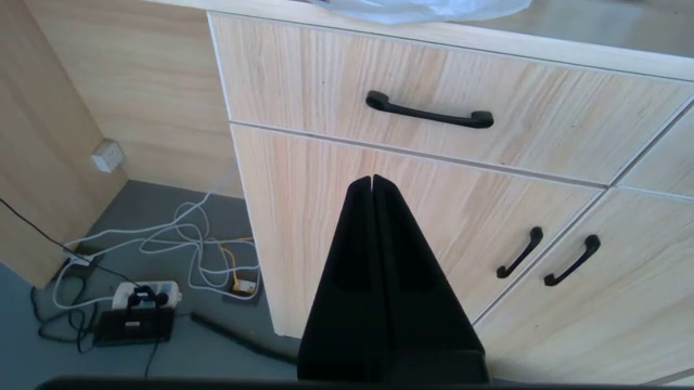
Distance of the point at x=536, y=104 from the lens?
32.6 cm

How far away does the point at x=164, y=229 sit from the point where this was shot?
121.8 cm

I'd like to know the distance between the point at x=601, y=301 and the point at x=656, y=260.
12.8 cm

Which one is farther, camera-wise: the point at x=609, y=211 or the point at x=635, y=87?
the point at x=609, y=211

